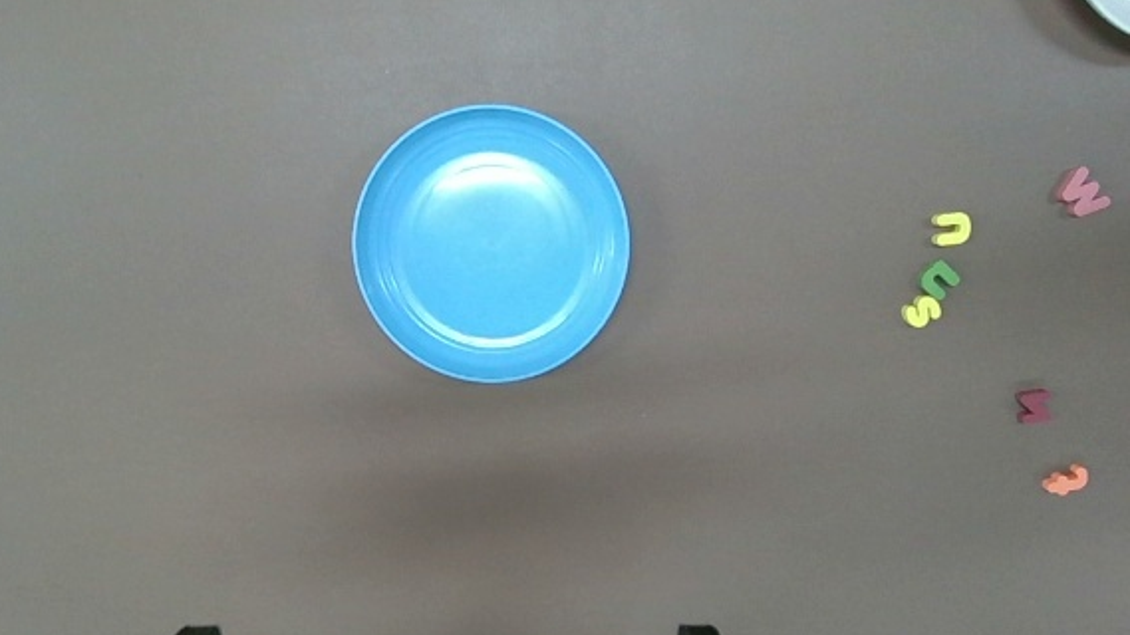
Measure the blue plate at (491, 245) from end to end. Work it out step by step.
Real span ≈ 20.0 cm
Edges: (350, 245), (630, 245)
Apparent span = 630 − 350 = 280 px
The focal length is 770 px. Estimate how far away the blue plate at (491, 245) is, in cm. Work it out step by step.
Distance = focal length × real span ÷ apparent span = 770 × 20.0 ÷ 280 = 55.0 cm
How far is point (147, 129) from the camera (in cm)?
56.2
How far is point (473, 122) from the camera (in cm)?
54.2
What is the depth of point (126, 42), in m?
0.550
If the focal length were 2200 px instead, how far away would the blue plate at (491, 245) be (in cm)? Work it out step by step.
Distance = focal length × real span ÷ apparent span = 2200 × 20.0 ÷ 280 = 157.1 cm
